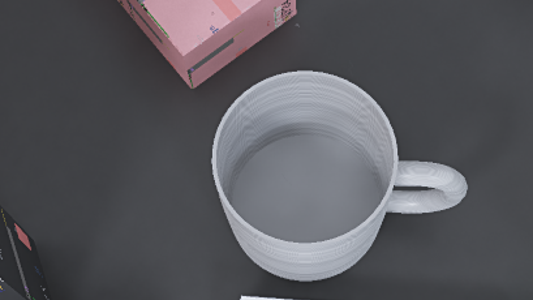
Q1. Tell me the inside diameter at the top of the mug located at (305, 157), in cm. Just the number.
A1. 7.1

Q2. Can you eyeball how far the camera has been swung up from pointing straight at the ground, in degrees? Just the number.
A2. 20

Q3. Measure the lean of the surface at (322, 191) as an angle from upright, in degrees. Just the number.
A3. 90

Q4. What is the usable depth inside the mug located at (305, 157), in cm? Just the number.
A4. 6.5

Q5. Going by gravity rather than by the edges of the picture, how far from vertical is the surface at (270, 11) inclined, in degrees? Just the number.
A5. 0

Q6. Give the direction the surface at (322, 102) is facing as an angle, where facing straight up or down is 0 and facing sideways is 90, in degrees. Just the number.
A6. 89

